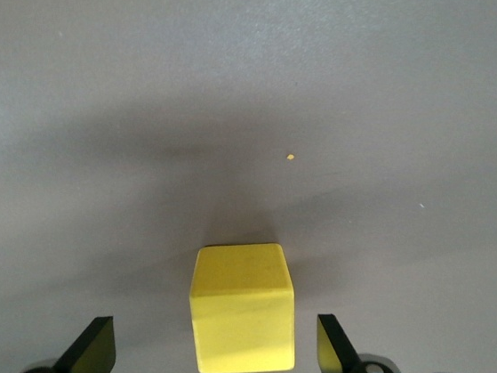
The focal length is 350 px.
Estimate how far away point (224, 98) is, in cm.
17.9
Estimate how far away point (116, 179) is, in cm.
19.2
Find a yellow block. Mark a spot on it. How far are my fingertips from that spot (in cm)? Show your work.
Where the fingertips would meet: pixel (216, 321), depth ≈ 16.4 cm
Yellow block: pixel (244, 306), depth ≈ 16.0 cm
Forward = object depth - fingertip depth = 16.0 - 16.4 = -0.4 cm
Right of the fingertips ≈ 1.3 cm
Down from the fingertips ≈ -0.9 cm
Straight-line distance = sqrt(forward^2 + right^2 + down^2) = sqrt((-0.4)^2 + 1.3^2 + (-0.9)^2) = 1.6 cm
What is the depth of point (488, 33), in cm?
17.0
